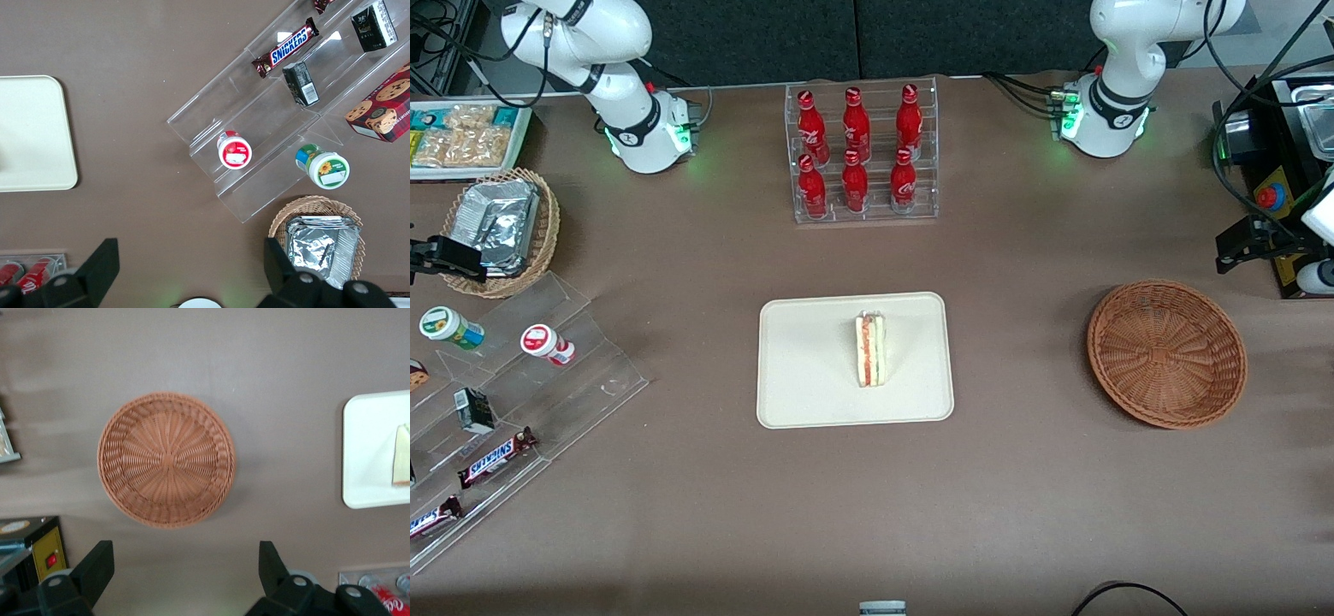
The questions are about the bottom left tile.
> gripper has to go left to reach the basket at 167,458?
Yep
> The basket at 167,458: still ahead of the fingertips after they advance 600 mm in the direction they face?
Nope
